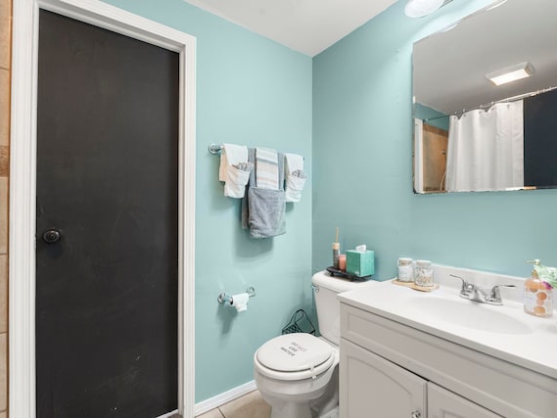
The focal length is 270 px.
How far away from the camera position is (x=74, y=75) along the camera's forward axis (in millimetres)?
1274

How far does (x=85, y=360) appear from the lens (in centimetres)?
131

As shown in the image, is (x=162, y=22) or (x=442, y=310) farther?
(x=162, y=22)

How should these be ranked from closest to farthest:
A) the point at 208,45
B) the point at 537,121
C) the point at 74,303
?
the point at 537,121 < the point at 74,303 < the point at 208,45

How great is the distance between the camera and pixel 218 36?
1.59 m

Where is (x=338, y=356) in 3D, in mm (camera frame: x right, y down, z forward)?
(303, 741, 1328)

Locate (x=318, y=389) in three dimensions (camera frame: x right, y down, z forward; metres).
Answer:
(0.18, 0.81, 1.19)

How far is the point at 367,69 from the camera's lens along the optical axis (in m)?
1.60

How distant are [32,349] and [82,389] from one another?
318mm

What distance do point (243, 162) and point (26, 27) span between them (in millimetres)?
1022

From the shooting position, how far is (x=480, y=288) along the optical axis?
1088mm

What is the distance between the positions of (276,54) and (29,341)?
2.01 metres

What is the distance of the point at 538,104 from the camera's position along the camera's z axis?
0.99 metres

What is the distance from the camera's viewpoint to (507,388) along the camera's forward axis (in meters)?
0.67

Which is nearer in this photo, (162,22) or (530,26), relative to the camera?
(530,26)

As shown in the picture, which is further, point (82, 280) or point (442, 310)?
point (82, 280)

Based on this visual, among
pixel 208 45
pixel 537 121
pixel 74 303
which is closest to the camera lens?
pixel 537 121

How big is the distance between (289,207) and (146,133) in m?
0.98

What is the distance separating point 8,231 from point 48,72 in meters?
0.71

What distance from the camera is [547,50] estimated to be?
0.97 m

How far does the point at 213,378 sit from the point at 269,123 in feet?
5.27

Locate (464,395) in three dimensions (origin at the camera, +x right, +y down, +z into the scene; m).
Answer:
(0.54, 0.54, 0.75)

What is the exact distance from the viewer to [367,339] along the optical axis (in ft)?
3.37
